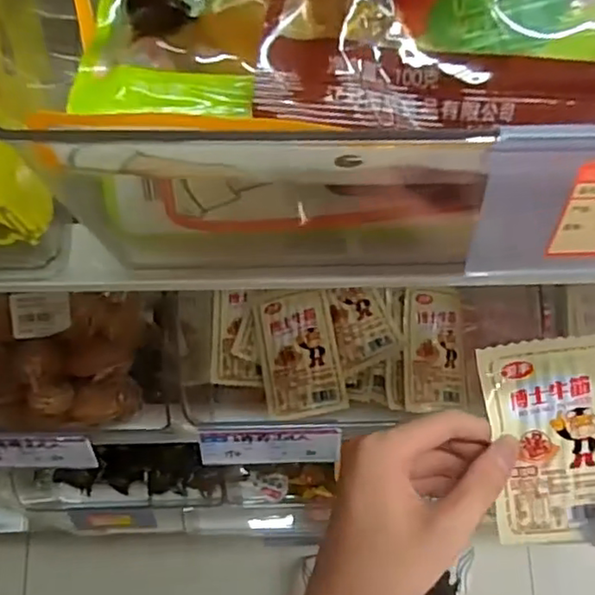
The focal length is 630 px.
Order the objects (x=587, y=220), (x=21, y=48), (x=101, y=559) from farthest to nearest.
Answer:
(x=101, y=559), (x=21, y=48), (x=587, y=220)

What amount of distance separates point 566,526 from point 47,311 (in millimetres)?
346

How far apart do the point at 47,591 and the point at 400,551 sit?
1.454 m

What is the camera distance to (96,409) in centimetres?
48.1

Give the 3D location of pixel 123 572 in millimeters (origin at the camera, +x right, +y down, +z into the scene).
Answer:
(-451, 714, 1570)

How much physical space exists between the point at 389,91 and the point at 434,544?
0.221m

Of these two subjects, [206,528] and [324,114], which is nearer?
[324,114]

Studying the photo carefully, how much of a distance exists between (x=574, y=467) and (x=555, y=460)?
0.036ft

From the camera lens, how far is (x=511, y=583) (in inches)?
54.81

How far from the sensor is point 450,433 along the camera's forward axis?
32.0 centimetres

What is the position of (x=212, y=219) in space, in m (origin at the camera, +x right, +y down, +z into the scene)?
(-0.028, -0.025, 0.208)

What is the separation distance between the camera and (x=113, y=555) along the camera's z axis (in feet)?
5.149

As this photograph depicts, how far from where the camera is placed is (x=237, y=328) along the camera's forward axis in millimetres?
558

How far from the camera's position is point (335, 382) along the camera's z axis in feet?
1.685

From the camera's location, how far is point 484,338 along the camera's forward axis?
21.90 inches

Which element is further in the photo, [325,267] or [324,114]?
[325,267]

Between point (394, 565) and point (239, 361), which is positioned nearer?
point (394, 565)

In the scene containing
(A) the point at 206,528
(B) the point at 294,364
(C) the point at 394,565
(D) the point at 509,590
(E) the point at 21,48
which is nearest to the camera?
(E) the point at 21,48

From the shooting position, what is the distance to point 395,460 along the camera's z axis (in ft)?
1.001

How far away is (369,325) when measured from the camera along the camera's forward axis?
53.1cm

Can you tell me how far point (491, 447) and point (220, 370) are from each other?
27.4 cm

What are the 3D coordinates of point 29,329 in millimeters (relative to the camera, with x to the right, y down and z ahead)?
(-177, 22, 415)

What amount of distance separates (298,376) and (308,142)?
0.376 meters
